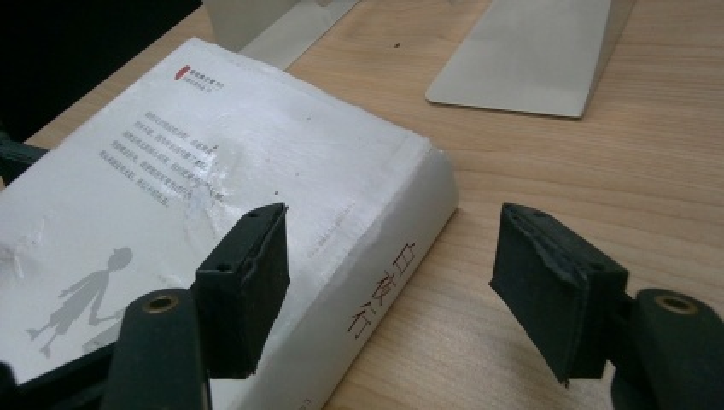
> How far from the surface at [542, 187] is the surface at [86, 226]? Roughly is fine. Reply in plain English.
Going straight from the surface at [86, 226] to the surface at [542, 187] covers 19 cm.
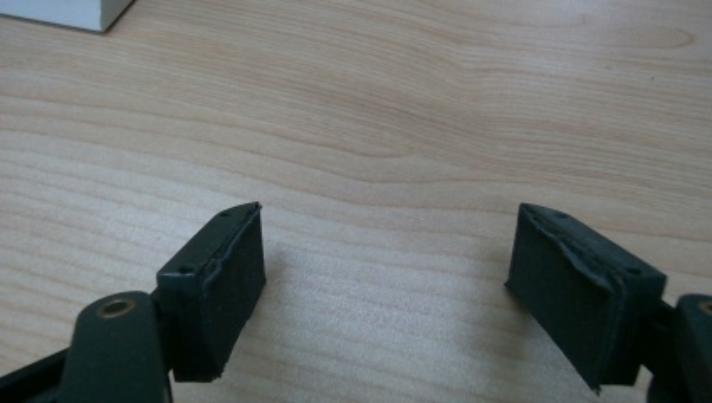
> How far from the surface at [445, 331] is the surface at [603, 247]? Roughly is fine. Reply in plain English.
Going straight from the surface at [603, 247] to the surface at [445, 331] covers 5 cm.
